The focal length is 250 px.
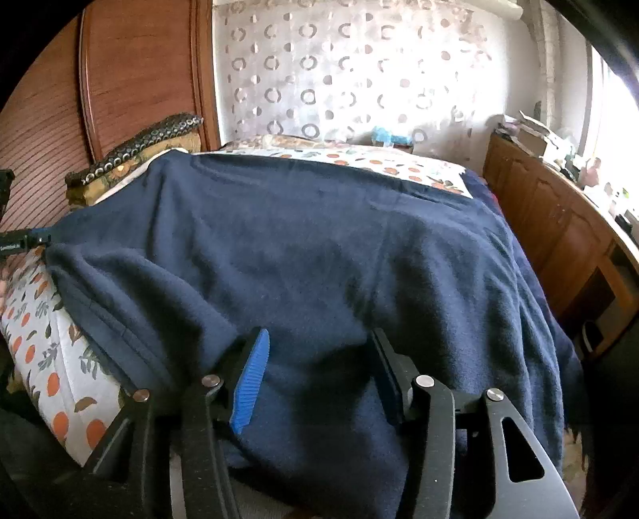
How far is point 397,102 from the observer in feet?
5.182

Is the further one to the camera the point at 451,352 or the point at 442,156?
the point at 442,156

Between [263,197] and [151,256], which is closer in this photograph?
[151,256]

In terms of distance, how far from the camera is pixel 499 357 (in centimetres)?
10.1

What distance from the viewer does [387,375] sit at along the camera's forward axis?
0.263ft

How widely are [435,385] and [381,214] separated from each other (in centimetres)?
14.9

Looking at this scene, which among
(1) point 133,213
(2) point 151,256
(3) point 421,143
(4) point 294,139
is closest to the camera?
(2) point 151,256

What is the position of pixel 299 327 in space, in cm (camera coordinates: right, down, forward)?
(-0.9, 2.8, 12.9)

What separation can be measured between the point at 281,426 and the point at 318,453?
0.020 metres

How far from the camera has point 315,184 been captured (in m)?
0.236

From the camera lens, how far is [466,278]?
0.136 m

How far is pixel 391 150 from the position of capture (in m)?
1.331

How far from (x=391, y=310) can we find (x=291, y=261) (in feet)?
0.232

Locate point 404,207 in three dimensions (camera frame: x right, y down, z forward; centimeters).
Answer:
(7.6, -5.8, 20.4)

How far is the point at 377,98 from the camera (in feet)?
5.218

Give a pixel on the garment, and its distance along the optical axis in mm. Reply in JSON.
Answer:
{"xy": [320, 240], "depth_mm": 175}

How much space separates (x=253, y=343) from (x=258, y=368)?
0.037ft

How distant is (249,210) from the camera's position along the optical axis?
0.676 ft
